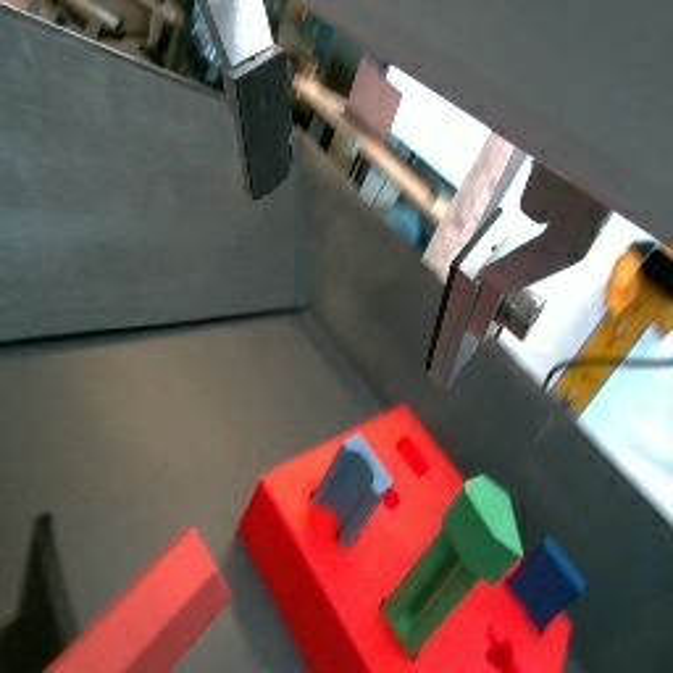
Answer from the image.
Question: Given the point at (174, 240) and the point at (177, 519), return the one farther from the camera.
Answer: the point at (174, 240)

Question: Can you tell me whether the point at (122, 579) or the point at (61, 582) is closer to the camera?
Answer: the point at (61, 582)

Question: What's the distance from my viewpoint to the point at (400, 266)? Answer in millimeters. Roughly is fine.
Answer: 555 millimeters

Question: Is the point at (53, 306) less than 700 millimeters away from where the picture was taken? Answer yes or no.
Answer: yes

Question: What's the z-distance of the point at (111, 222) from the camera? Answer in millimeters. Roughly is fine.
Answer: 390 millimeters

Question: I want to know how far the point at (111, 222) is from the point at (177, 519). Answer in millimeters. Roughly is fine.
Answer: 224 millimeters

Question: Can you measure the point at (61, 582) to the point at (400, 266)? Answer in millimeters. Roughly is fine.
Answer: 456 millimeters

